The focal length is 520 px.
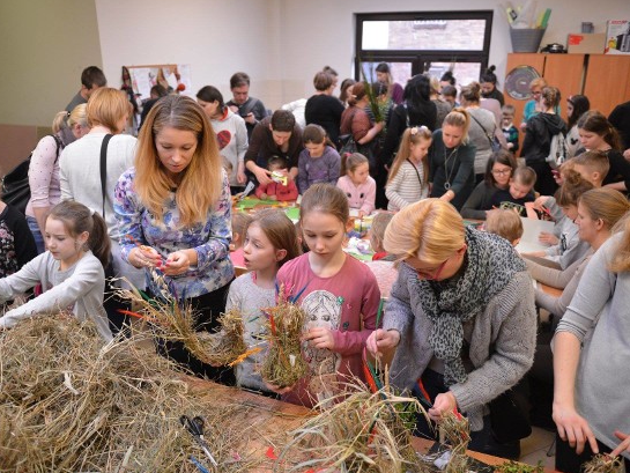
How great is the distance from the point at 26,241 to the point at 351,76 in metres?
7.79

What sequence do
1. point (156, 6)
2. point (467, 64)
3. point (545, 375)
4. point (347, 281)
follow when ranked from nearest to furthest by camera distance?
point (347, 281), point (545, 375), point (156, 6), point (467, 64)

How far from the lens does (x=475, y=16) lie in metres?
8.50

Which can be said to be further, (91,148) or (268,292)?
(91,148)

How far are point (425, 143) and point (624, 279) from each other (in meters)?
2.79

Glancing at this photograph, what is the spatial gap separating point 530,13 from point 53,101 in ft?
22.7

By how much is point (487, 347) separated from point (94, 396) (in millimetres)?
1127

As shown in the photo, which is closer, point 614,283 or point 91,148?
point 614,283

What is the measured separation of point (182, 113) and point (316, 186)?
1.86 feet

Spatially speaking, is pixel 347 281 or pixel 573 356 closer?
pixel 573 356

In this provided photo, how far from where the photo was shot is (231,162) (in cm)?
470

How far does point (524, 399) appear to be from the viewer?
2.28 metres

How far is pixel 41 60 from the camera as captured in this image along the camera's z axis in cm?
551

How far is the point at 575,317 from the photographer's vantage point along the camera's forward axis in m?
1.58

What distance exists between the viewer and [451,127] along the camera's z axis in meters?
4.00

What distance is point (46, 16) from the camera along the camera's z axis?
17.7 ft

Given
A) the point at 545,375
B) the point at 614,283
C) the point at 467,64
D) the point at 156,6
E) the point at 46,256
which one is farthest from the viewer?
the point at 467,64

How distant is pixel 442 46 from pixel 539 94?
114 inches

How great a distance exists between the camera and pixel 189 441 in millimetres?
1210

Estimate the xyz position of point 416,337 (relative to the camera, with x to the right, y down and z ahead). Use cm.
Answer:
(34, 33, 171)

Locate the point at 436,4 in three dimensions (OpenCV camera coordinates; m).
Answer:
(2.02, -3.88, 8.64)

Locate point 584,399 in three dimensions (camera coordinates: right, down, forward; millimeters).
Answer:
(824, 499, 1595)

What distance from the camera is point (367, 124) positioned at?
213 inches
